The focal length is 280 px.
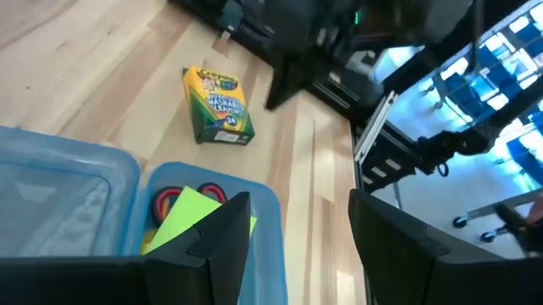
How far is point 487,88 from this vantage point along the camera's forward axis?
12.941ft

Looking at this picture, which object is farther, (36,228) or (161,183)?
(161,183)

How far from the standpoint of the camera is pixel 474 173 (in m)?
3.712

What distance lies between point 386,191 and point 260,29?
212.3 centimetres

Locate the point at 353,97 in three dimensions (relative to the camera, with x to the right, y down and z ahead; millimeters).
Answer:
(177, -129, 616)

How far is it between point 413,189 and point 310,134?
2.439m

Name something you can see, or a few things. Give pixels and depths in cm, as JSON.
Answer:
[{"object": "blue box", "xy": [270, 246], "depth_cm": 32.1}]

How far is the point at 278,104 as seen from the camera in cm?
32.8

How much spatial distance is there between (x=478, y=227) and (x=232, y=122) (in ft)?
11.251

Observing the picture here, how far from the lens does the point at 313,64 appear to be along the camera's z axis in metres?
0.287

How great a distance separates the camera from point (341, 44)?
0.276 m

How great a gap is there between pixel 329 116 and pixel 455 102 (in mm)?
4630

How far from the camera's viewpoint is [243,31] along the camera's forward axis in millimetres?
484

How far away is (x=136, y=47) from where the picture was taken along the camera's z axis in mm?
351

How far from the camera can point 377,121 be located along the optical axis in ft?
1.786

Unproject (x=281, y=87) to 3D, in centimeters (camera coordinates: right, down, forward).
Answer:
(0.8, -7.7, 31.5)

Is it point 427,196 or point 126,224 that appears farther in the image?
point 427,196

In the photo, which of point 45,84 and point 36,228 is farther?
point 45,84
